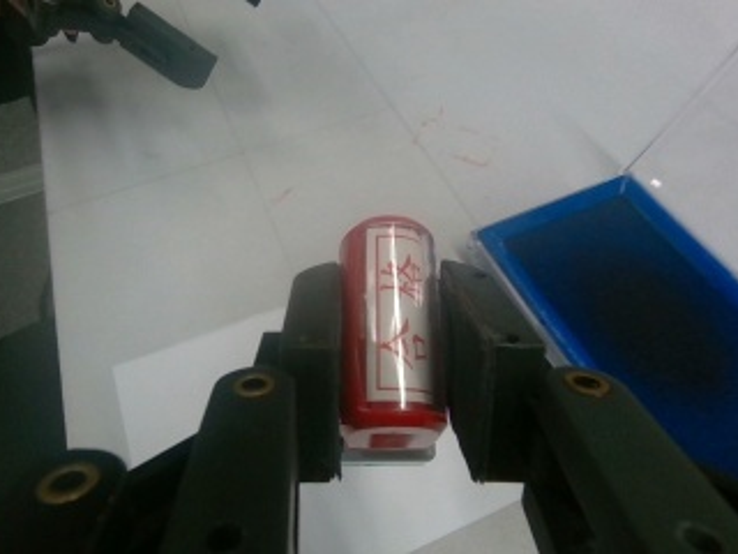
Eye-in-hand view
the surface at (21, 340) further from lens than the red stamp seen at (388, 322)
yes
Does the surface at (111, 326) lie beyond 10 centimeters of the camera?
yes
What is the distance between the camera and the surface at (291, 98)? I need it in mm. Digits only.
300
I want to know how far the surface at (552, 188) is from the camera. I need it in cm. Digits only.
26
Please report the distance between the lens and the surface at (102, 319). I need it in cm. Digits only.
22
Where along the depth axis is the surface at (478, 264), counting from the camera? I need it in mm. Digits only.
231
